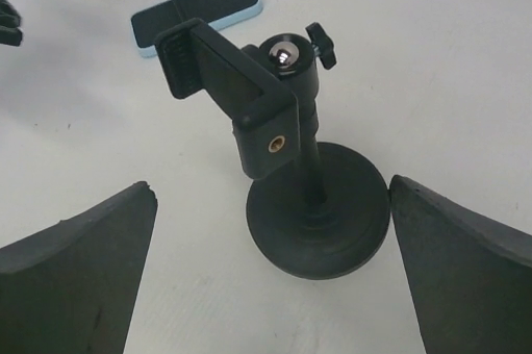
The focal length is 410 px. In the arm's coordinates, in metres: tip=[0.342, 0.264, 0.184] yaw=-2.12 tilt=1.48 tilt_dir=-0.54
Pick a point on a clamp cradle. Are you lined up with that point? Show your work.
Clamp cradle: pixel (318, 199)
Going straight down, the gripper lands at: (314, 300)
Error right in the image ≈ 0.009 m
Error up in the image ≈ 0.063 m
Image right, in the arm's axes = (cos(yaw), sin(yaw)) = (cos(-2.12), sin(-2.12)) = (-0.522, -0.853)
Image up, in the arm's axes = (-sin(yaw), cos(yaw)) = (0.853, -0.522)
Move = error right × image right + error up × image up = 0.009 × (-0.522, -0.853) + 0.063 × (0.853, -0.522) = (0.049, -0.041) m
Goal = tip + move = (0.342, 0.264) + (0.049, -0.041) = (0.391, 0.223) m
Distance to move = √(0.049² + (-0.041)²) = 0.064 m
Lined up (within 0.02 m)? 0.064 ≥ 0.02, so no
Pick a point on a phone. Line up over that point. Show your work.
Phone: pixel (227, 1)
Going straight down, the gripper lands at: (314, 300)
Error right in the image ≈ -0.080 m
Error up in the image ≈ 0.326 m
Image right, in the arm's axes = (cos(yaw), sin(yaw)) = (cos(-2.12), sin(-2.12)) = (-0.522, -0.853)
Image up, in the arm's axes = (-sin(yaw), cos(yaw)) = (0.853, -0.522)
Move = error right × image right + error up × image up = -0.080 × (-0.522, -0.853) + 0.326 × (0.853, -0.522) = (0.320, -0.102) m
Goal = tip + move = (0.342, 0.264) + (0.320, -0.102) = (0.662, 0.162) m
Distance to move = √(0.320² + (-0.102)²) = 0.336 m
Lined up before moving (within 0.02 m)? 0.336 ≥ 0.02, so no
